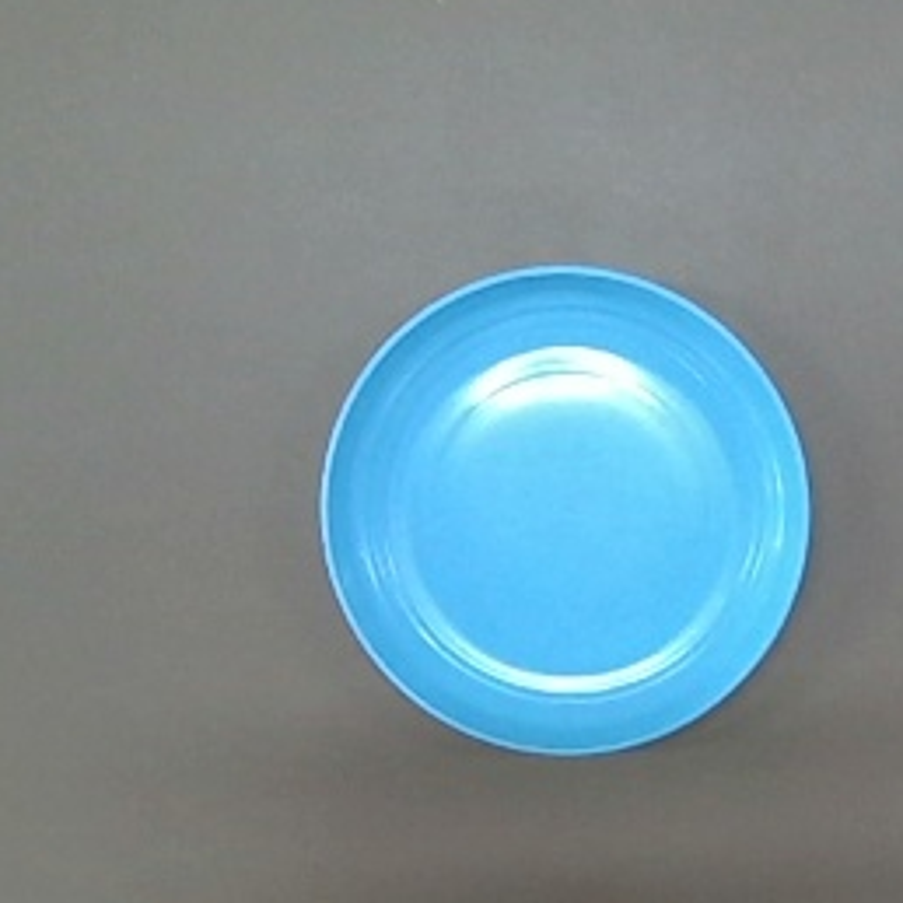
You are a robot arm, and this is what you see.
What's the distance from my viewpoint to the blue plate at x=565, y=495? 0.565 m
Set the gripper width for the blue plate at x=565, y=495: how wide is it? 0.195 m
